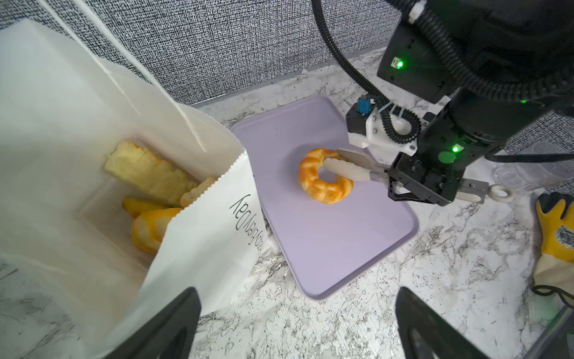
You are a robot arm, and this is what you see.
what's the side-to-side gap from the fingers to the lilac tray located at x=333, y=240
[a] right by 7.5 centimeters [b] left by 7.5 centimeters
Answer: [a] right by 7.5 centimeters
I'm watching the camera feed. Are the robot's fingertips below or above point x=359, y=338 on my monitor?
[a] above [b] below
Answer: [a] above
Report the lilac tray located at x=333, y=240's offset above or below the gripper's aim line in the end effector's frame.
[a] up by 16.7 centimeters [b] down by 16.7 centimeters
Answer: [b] down by 16.7 centimeters
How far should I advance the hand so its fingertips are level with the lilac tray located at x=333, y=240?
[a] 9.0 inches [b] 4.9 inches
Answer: [a] 9.0 inches
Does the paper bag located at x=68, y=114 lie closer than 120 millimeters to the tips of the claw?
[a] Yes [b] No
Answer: [b] No
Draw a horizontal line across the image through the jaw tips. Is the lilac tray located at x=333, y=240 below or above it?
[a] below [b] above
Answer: [b] above
